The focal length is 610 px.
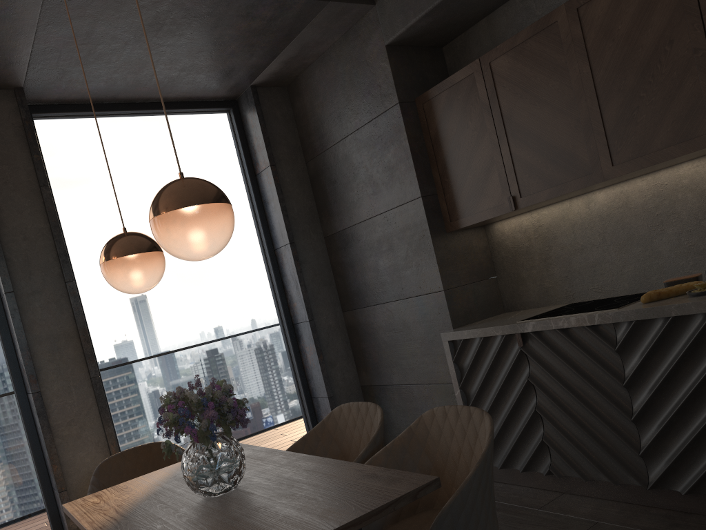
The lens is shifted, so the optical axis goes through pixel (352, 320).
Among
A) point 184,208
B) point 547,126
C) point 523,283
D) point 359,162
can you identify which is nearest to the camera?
point 184,208

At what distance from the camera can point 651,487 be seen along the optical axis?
2.82 m

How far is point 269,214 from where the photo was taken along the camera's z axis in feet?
15.5

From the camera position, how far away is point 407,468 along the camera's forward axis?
7.49 feet

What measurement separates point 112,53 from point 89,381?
1.95m

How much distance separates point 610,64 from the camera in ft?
9.16

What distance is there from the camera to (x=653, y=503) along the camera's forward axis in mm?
2868

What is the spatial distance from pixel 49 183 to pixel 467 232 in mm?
2729

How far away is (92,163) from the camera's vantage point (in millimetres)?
4142

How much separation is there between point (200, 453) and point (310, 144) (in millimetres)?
3205

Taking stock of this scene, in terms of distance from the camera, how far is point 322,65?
170 inches

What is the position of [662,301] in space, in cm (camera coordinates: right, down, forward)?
(138, -8, 270)

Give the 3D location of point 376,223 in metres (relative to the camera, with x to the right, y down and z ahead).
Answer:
(0.16, -0.67, 4.21)

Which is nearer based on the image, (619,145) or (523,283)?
(619,145)

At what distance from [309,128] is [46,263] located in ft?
6.89

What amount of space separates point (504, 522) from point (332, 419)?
1.06m

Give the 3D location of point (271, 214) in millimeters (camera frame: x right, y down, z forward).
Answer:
(-631, -817, 4700)

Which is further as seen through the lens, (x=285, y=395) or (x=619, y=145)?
(x=285, y=395)

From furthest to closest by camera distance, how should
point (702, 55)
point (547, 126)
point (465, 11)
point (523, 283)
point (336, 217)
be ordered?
point (336, 217) → point (523, 283) → point (465, 11) → point (547, 126) → point (702, 55)

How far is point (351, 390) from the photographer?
4.78 meters

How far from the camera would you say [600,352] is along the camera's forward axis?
2.92m

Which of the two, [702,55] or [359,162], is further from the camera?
[359,162]

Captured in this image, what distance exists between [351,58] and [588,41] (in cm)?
169
